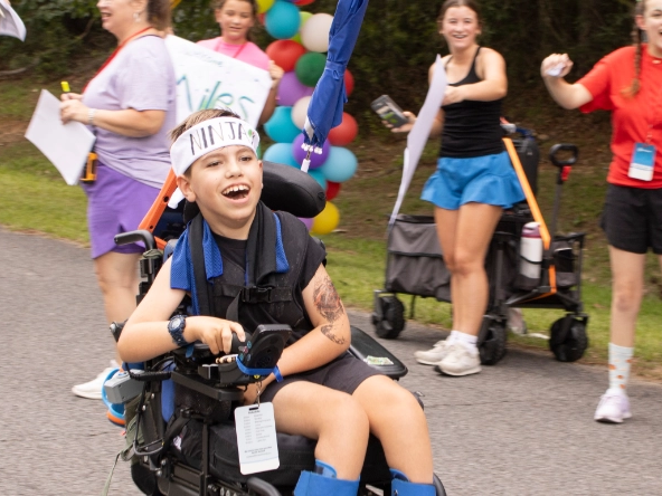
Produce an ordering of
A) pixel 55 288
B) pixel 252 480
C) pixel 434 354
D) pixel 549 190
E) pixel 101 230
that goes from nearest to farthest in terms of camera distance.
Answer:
pixel 252 480 < pixel 101 230 < pixel 434 354 < pixel 55 288 < pixel 549 190

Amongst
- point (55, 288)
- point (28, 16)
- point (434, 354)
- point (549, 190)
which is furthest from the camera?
point (28, 16)

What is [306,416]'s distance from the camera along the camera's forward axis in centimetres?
342

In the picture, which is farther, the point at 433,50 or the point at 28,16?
the point at 28,16

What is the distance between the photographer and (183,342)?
11.1ft

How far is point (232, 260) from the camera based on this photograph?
3.65 metres

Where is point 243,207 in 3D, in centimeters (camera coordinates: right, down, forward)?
(-25, -12, 359)

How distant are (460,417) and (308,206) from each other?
207cm

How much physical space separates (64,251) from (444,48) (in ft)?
23.9

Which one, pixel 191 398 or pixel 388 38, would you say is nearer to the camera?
pixel 191 398

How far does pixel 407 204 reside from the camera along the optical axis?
14.0 m

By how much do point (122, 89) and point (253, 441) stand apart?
7.97 feet

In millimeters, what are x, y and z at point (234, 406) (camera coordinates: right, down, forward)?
(-261, 427, 3427)

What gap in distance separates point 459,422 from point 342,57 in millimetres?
1915

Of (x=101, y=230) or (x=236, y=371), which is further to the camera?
(x=101, y=230)

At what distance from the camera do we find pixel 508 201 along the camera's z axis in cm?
640

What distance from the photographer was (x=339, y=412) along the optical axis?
3350 mm

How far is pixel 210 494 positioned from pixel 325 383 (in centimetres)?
45

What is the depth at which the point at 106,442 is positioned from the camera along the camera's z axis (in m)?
5.02

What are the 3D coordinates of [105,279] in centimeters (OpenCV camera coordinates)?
(-95, 13, 540)

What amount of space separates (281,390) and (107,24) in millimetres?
2374

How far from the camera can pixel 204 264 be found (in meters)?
3.58

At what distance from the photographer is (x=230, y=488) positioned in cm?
336
